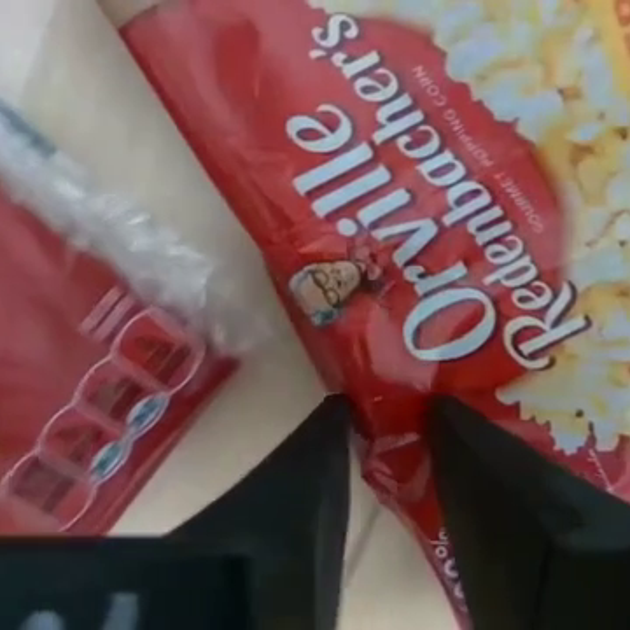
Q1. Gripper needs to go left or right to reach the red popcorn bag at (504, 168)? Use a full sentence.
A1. From the hand's current position, the red popcorn bag at (504, 168) is to the right.

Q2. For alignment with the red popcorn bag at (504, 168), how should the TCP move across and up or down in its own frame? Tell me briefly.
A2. It's 18 millimetres to the right and 46 millimetres up.

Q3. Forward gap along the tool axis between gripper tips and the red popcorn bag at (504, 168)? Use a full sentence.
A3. Only counting the approach direction, the red popcorn bag at (504, 168) is forward of the fingertip plane by 5 millimetres.

